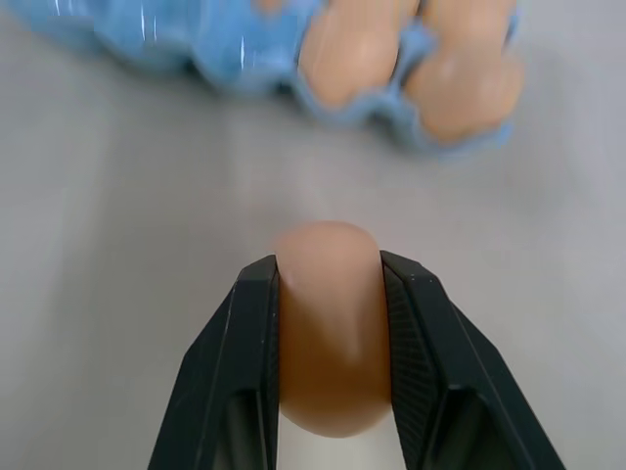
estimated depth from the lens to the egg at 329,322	7.8 centimeters
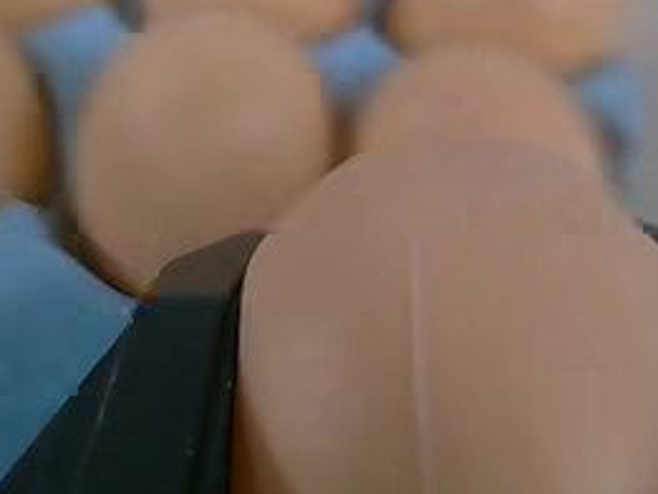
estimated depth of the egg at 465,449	6.4 centimeters
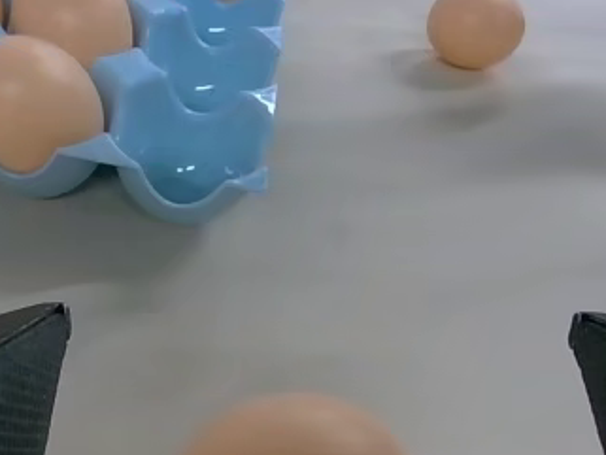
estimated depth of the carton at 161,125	22.4 centimeters
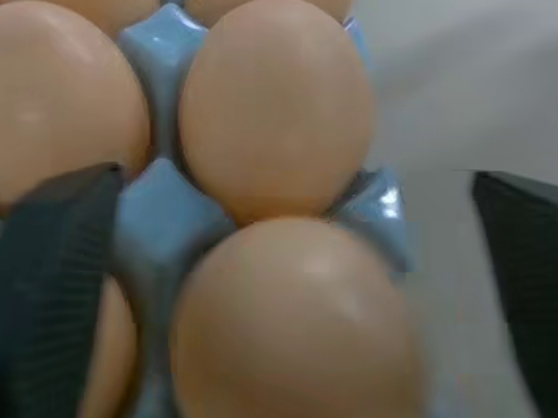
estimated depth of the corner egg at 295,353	8.8 centimeters
